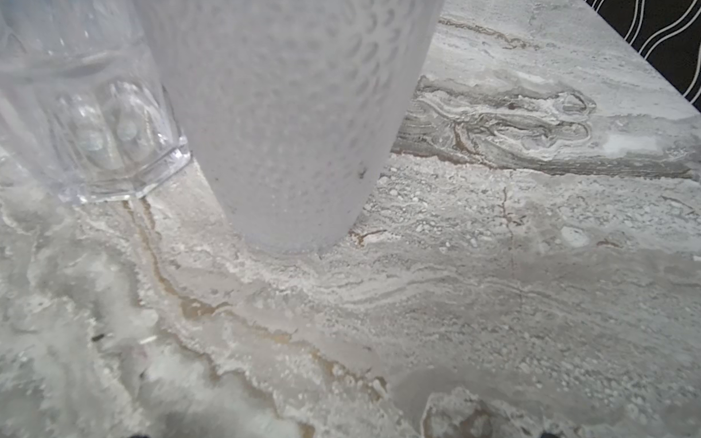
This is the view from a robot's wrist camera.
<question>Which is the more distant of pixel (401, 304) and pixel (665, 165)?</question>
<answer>Pixel (665, 165).</answer>
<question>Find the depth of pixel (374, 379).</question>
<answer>Around 114 millimeters.</answer>
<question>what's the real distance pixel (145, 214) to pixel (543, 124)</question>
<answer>Around 198 millimeters.</answer>
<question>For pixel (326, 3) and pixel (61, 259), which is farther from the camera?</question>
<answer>Pixel (61, 259).</answer>
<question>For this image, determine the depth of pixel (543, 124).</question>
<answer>Around 212 millimeters.</answer>
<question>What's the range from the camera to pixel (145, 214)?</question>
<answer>Around 143 millimeters.</answer>
